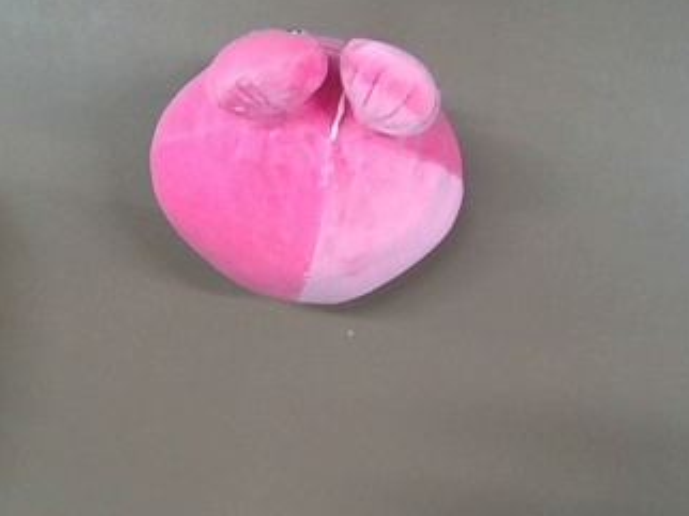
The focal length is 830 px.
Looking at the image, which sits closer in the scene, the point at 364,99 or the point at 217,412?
the point at 364,99

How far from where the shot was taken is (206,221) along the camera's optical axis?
48.3cm

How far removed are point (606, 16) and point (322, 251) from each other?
272 millimetres

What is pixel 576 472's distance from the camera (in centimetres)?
60.4

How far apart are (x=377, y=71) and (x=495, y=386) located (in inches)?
11.13

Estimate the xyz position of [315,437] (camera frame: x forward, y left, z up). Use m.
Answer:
(0.598, 0.021, -0.131)

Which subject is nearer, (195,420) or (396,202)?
(396,202)

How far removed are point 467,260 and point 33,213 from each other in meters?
0.30

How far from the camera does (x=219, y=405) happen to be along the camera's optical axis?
594mm

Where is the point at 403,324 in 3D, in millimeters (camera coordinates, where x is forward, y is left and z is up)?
(590, -42, -48)

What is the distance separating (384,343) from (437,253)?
7.4 cm

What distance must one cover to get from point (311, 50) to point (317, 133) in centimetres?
5.3

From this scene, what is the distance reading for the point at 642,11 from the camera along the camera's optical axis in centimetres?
57.0

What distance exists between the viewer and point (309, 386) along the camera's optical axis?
59.4 cm

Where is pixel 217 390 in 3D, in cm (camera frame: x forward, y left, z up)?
(59.3, 9.2, -9.6)

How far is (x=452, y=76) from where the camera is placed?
0.57m

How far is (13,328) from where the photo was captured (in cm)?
58.5

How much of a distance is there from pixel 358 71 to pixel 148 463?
34.3 cm

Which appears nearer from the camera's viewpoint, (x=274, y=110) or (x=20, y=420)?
(x=274, y=110)

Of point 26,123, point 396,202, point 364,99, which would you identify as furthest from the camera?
point 26,123

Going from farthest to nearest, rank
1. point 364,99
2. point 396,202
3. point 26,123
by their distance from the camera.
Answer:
1. point 26,123
2. point 396,202
3. point 364,99

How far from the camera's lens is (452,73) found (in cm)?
57.2

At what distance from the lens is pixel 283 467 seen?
600mm
